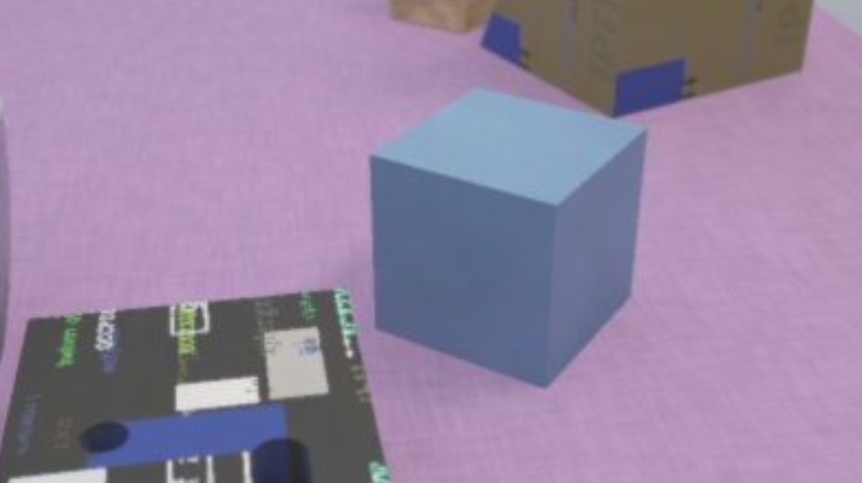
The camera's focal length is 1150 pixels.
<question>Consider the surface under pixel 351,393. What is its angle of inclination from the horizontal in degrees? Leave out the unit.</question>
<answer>0</answer>
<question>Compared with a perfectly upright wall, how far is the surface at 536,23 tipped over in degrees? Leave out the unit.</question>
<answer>0</answer>
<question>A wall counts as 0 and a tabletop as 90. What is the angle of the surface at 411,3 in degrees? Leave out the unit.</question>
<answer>0</answer>
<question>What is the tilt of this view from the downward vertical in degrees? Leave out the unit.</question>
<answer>61</answer>
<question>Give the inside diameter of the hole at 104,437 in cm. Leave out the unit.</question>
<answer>0.8</answer>
